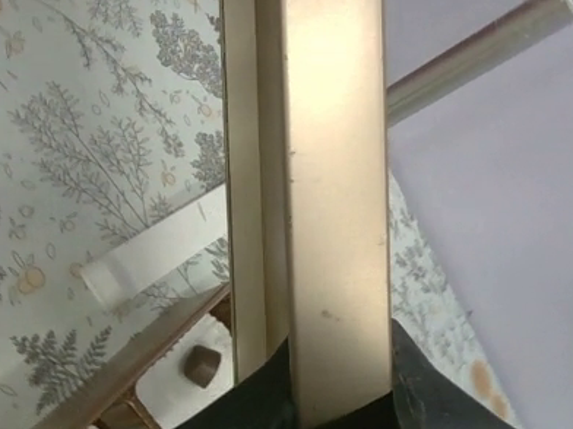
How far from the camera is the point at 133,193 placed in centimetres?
40.8

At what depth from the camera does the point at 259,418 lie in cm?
8.6

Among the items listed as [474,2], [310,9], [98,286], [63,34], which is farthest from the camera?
[474,2]

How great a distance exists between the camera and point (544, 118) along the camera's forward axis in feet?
1.75

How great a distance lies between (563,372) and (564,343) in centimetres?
3.6

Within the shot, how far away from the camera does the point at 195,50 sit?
0.49 meters

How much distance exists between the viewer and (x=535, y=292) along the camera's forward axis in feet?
1.95

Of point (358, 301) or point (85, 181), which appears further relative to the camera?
point (85, 181)

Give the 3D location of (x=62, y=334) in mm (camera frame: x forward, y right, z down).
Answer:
(345, -118, 65)

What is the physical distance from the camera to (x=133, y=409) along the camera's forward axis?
30.1cm

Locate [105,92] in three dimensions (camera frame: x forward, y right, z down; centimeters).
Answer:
(42.1, -11.3, -7.7)

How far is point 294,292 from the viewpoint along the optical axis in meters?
0.09

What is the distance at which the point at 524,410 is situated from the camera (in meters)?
0.65

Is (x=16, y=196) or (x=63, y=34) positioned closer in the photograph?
(x=16, y=196)

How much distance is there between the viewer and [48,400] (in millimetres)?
328

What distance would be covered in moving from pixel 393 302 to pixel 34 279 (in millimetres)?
320

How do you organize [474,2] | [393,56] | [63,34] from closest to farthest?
1. [63,34]
2. [474,2]
3. [393,56]

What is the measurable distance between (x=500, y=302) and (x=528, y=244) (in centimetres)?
7.4

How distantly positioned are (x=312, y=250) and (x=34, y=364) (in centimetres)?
28.1

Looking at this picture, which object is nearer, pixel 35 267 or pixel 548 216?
pixel 35 267

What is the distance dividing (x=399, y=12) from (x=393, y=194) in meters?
0.17

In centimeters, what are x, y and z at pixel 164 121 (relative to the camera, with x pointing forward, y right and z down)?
(44.6, -8.2, -6.2)

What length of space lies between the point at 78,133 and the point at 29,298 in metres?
0.11
